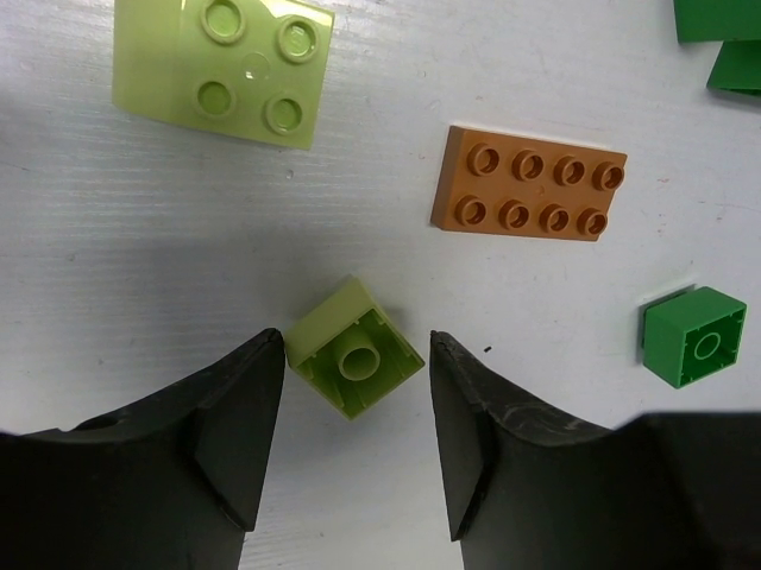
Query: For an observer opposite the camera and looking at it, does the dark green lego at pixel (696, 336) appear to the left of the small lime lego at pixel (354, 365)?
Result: yes
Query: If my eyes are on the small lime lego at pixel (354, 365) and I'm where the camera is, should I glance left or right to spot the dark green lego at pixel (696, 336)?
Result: right
